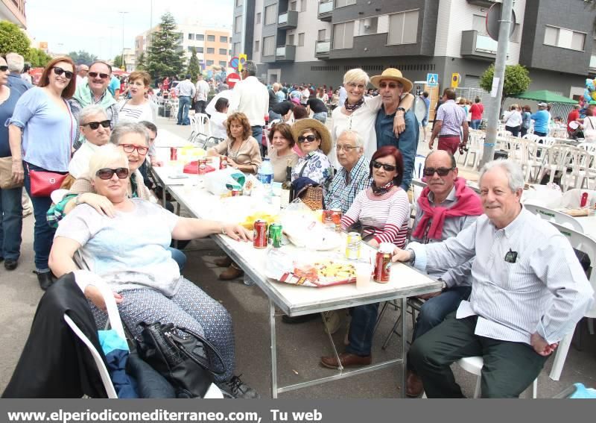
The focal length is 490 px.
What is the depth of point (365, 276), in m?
2.408
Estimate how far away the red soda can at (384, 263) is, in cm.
249.0
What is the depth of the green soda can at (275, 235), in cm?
292.2
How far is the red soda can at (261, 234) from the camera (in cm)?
292.2
